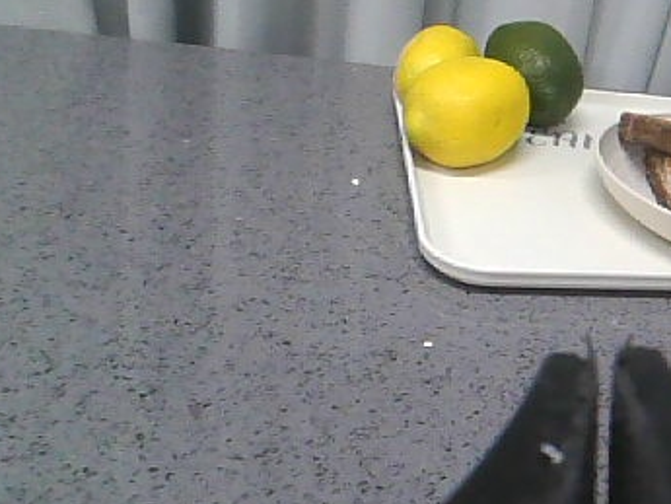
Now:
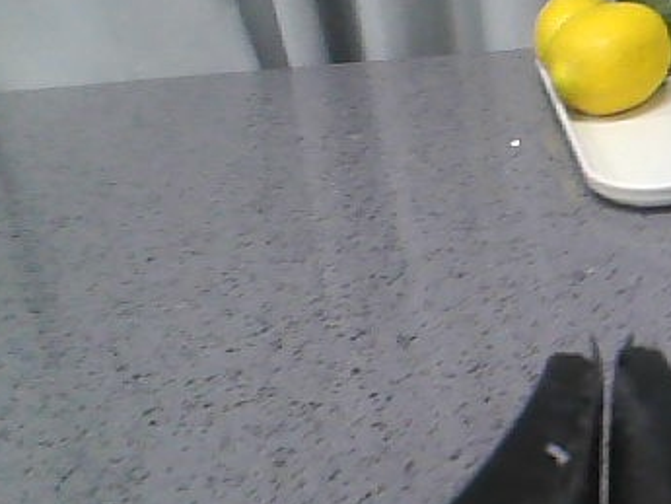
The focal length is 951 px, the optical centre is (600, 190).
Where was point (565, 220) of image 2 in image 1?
[388, 286]
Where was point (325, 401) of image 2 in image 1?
[100, 470]
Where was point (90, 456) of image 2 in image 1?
out of view
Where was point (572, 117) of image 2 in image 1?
[419, 164]
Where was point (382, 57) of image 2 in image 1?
[232, 45]
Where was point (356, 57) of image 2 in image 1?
[204, 38]
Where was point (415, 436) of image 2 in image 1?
out of view
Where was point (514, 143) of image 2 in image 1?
[354, 180]
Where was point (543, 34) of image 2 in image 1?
[405, 70]
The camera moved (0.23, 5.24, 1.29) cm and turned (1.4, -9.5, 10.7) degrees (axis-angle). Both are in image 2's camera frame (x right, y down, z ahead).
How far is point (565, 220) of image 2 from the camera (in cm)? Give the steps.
Same point in image 1: (388, 286)
Lens distortion: small
Corrected for the turn = (388, 286) rotated by (-1.4, 9.5, -10.7) degrees = (571, 330)
Shift in y = 330 - 220 = 110 px
Pixels from centre = 330 - 190 = 140 px
Depth = (focal length * move down - pixels from centre * move ahead) / shift = (951 * 5.24 - 140 * 1.29) / 110 = (4983.24 - 180.6) / 110 = 4802.64 / 110 = 43.7 cm
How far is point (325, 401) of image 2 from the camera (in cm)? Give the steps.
Same point in image 1: (100, 470)
Lens distortion: small
Corrected for the turn = (100, 470) rotated by (-1.4, 9.5, -10.7) degrees = (340, 546)
Shift in y = 546 - 401 = 145 px
Pixels from centre = 546 - 190 = 356 px
Depth = (focal length * move down - pixels from centre * move ahead) / shift = (951 * 5.24 - 356 * 1.29) / 145 = (4983.24 - 459.24) / 145 = 4524 / 145 = 31.2 cm
